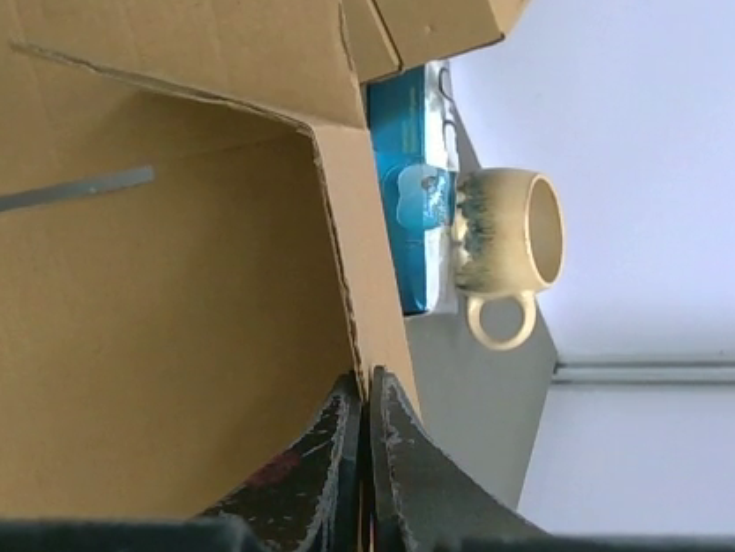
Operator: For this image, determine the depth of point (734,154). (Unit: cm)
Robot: Point (734,154) sits about 57.1 centimeters away.
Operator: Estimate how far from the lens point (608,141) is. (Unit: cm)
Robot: Depth: 60.8 centimeters.
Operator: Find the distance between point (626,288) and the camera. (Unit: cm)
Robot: Roughly 71.6 centimeters.
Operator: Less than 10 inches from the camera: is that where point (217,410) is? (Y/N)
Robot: Y
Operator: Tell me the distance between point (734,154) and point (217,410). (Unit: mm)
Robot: ~534 millimeters
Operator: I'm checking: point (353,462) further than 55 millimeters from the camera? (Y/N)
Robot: Y
